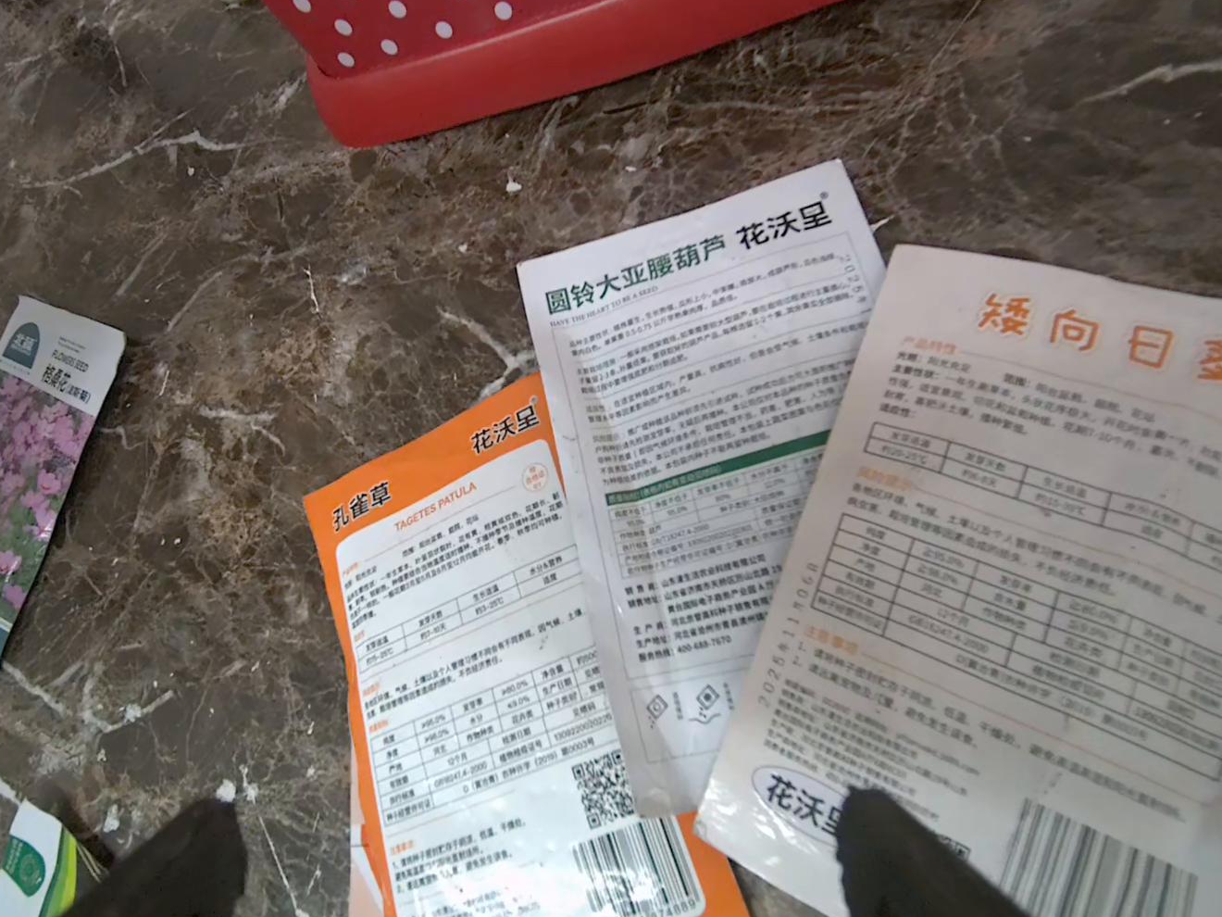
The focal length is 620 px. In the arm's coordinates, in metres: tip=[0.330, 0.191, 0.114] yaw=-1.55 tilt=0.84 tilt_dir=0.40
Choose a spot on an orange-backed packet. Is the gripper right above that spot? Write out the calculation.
Orange-backed packet: at (550, 898)
Where the gripper would land: (662, 759)
Error right in the picture ≈ -0.034 m
Error up in the picture ≈ -0.036 m
Picture right, in the arm's axes = (cos(yaw), sin(yaw)) = (cos(-1.55), sin(-1.55)) = (0.021, -1.000)
Picture up, in the arm's axes = (-sin(yaw), cos(yaw)) = (1.000, 0.021)
Move = error right × picture right + error up × picture up = -0.034 × (0.021, -1.000) + (-0.036) × (1.000, 0.021) = (-0.037, 0.033) m
New position = tip + move = (0.330, 0.191) + (-0.037, 0.033) = (0.293, 0.224) m
Length of the move = √((-0.037)² + 0.033²) = 0.050 m
Lined up (within 0.02 m)? 0.050 ≥ 0.02, so no
